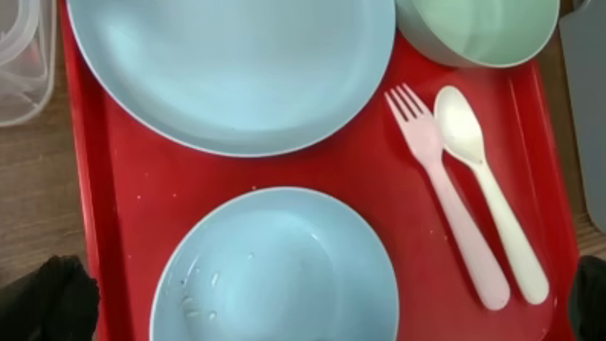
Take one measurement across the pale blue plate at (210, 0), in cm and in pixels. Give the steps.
True size ≈ 18.5 cm
Endpoints: (67, 0), (393, 0)
Apparent size = 393 − 67 = 326 px
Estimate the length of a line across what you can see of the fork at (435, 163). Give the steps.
True size ≈ 15.7 cm
Endpoints: (399, 86), (503, 306)
Apparent size = √((503 − 399)² + (306 − 86)²) = 243 px
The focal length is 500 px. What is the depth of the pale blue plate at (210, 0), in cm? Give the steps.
Distance = focal length × true size ÷ apparent size = 500 × 18.5 ÷ 326 = 28.4 cm
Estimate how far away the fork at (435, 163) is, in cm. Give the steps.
Distance = focal length × true size ÷ apparent size = 500 × 15.7 ÷ 243 = 32.3 cm
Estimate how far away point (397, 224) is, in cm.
31.1
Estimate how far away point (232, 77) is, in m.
0.289
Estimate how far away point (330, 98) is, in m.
0.303
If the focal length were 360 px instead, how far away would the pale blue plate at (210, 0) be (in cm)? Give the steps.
Distance = focal length × true size ÷ apparent size = 360 × 18.5 ÷ 326 = 20.4 cm
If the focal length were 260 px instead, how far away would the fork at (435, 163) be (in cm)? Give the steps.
Distance = focal length × true size ÷ apparent size = 260 × 15.7 ÷ 243 = 16.8 cm
